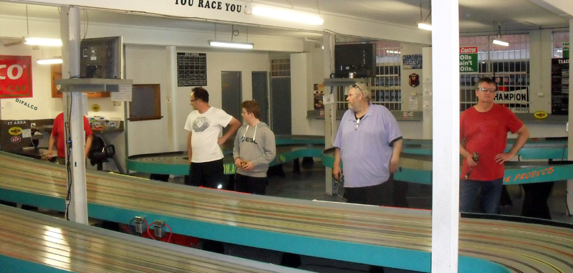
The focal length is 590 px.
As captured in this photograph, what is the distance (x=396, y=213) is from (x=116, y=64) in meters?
2.26

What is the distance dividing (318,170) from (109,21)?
468 cm

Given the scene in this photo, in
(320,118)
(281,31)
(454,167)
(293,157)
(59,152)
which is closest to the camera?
(454,167)

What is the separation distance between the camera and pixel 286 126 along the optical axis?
14.9m

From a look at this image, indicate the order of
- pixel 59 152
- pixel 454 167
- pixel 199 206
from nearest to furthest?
pixel 454 167
pixel 199 206
pixel 59 152

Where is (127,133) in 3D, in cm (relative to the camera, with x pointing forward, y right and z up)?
(1118, -300, 5)

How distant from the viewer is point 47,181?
5.32m

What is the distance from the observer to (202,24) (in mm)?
10508

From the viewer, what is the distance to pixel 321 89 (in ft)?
47.0

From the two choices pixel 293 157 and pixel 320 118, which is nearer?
pixel 293 157

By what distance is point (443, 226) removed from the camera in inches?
81.4

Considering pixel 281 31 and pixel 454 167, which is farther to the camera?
pixel 281 31

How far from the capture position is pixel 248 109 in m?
5.88

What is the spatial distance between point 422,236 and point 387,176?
3.94 feet

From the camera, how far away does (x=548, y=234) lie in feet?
11.2

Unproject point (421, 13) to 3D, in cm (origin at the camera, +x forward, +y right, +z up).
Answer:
(948, 216, 197)

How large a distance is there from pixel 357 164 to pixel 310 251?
1.15 meters

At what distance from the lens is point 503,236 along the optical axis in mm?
3357

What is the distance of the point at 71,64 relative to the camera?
14.5ft

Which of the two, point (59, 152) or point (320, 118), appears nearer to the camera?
point (59, 152)

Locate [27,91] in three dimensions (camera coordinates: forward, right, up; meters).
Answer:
(11.03, -4.81, 0.84)

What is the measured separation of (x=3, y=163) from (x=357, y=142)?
3606 millimetres

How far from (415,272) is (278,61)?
11070 millimetres
